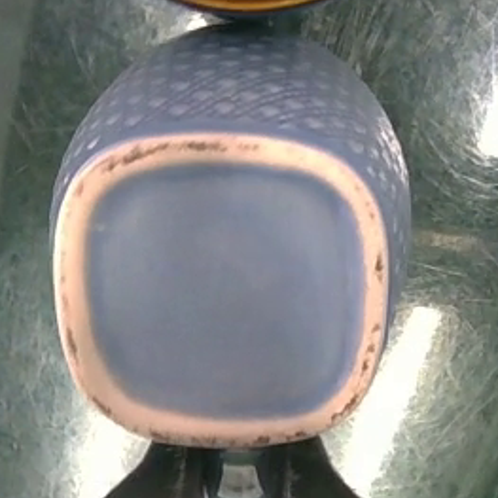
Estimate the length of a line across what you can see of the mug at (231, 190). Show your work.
True size ≈ 6.3 cm
Endpoints: (231, 25), (231, 445)
Apparent size = 445 - 25 = 420 px
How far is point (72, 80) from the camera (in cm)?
17.1
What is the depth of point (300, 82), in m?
0.100
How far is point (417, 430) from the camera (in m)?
0.203
